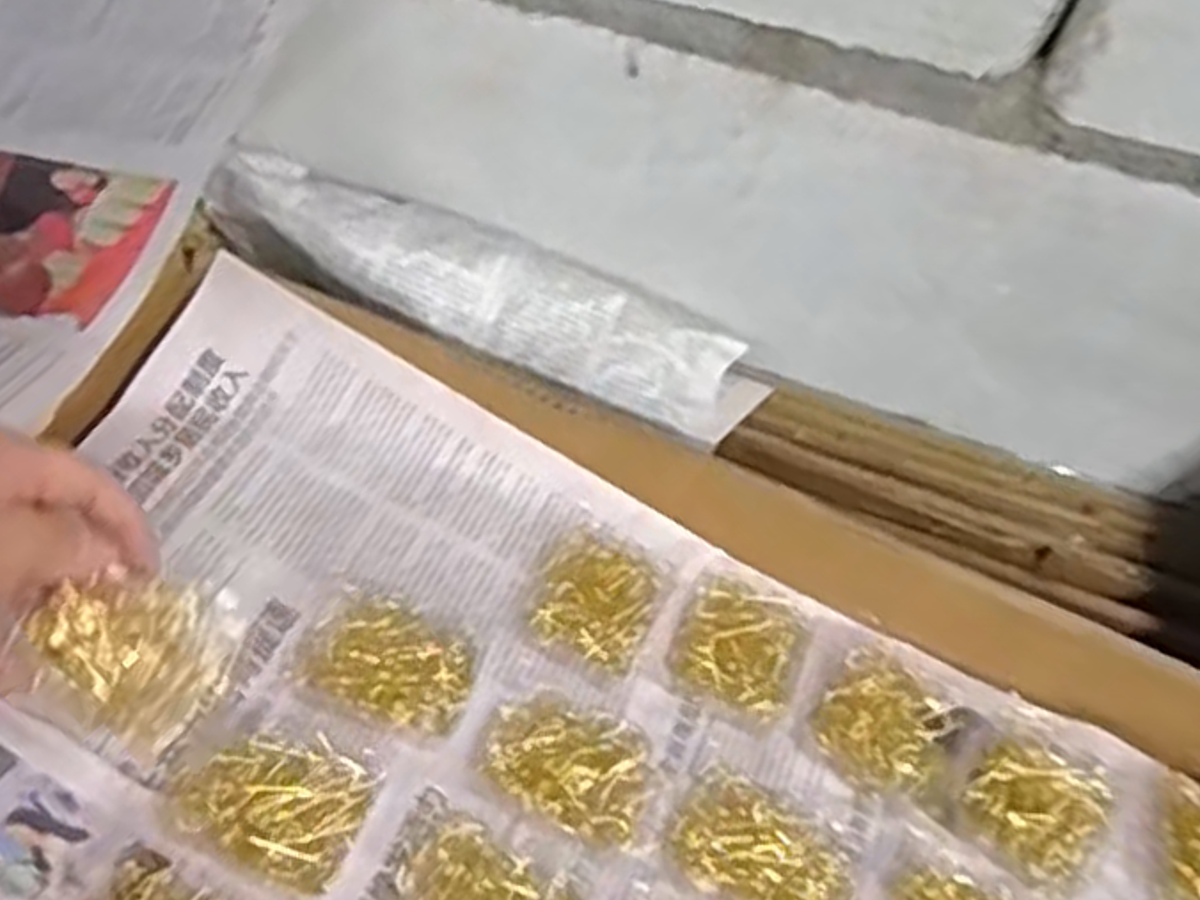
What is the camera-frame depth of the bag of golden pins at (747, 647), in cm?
53.9
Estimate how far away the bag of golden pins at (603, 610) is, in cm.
53.5
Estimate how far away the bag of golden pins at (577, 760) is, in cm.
48.1
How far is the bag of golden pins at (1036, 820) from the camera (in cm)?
49.7
